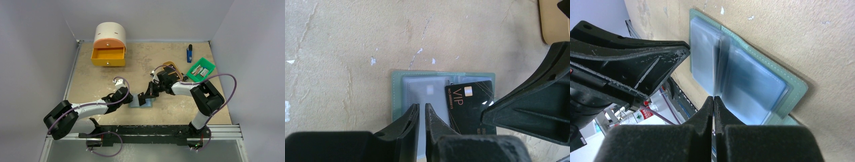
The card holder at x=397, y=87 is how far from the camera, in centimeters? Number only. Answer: 16.1
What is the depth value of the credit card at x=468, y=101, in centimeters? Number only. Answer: 17.4
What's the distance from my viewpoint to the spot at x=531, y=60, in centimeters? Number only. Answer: 28.0
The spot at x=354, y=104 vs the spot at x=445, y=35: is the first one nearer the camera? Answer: yes
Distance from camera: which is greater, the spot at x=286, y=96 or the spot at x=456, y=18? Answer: spot at x=456, y=18
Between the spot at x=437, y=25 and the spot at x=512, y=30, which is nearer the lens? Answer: spot at x=437, y=25
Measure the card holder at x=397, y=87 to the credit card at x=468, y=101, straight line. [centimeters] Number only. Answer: 8.5
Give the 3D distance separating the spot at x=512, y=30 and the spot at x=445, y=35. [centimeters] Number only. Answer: 13.8
